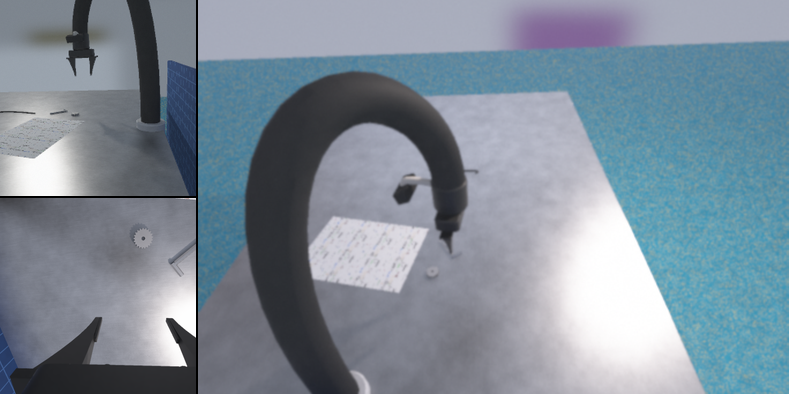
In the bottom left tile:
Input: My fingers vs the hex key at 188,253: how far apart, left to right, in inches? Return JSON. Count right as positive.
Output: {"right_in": 3.7}
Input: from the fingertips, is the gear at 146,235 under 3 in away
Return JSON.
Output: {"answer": false}
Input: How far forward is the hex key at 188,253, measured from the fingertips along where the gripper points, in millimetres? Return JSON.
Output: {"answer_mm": 137}
